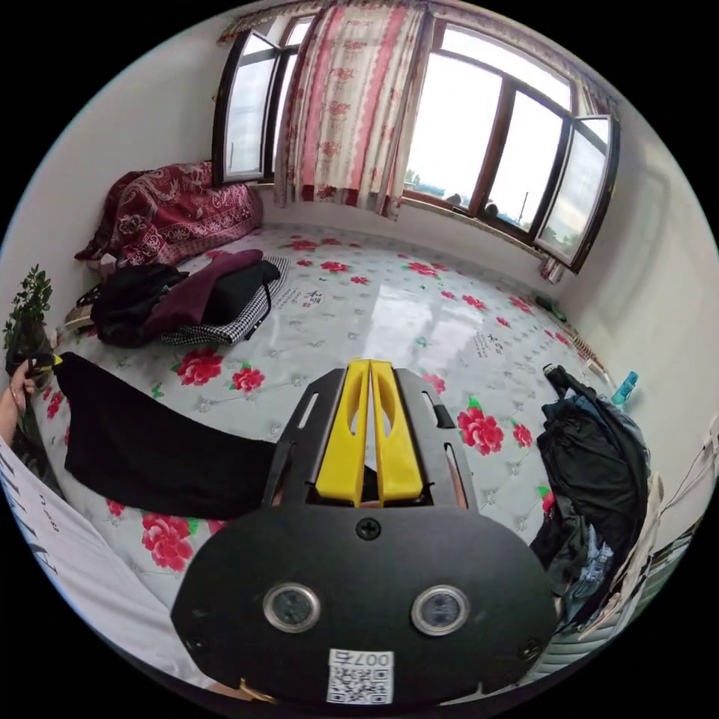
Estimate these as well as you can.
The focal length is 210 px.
Prompt: What's the range from the camera to the spot at pixel (x=312, y=204)? (in centimeters)
Response: 142.1 cm

Prompt: Compute the norm of the vector from the flowered mattress seen at (x=404, y=314) to the spot at pixel (x=171, y=372). (in centimeters)
Response: 88.7 cm

Prompt: The spot at pixel (x=530, y=477) is how far from the camera? (in centimeters)
Response: 43.9 cm

Prompt: Depth estimate for the flowered mattress seen at (x=404, y=314), please. (in centimeters)
Response: 86.5 cm

Prompt: Depth of the spot at pixel (x=482, y=317) from the viewer? (in centimeters)
Response: 100.9 cm

Prompt: Could you tell me how far apart the spot at pixel (x=237, y=377) and the spot at pixel (x=312, y=204) really are? (in centimeters)
Response: 164.7 cm

Prompt: Along the viewing direction, how far away is the spot at pixel (x=311, y=322)? (in centimeters)
Response: 73.6 cm

Prompt: How far does the camera sit from the spot at pixel (x=171, y=372)? (in centimeters)
Response: 48.6 cm

